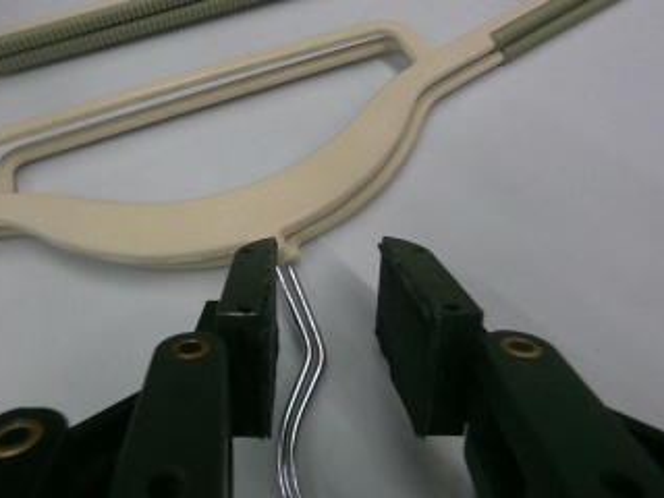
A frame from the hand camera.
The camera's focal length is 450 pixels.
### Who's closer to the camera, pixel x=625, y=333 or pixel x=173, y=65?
Should be pixel x=625, y=333.

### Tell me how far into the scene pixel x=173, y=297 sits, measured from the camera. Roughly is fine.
5 in or so.

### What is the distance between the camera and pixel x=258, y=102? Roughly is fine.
The depth is 6 in.

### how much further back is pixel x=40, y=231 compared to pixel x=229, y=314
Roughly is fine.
Estimated 2 in.

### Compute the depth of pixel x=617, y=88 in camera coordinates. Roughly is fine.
6 in from the camera.

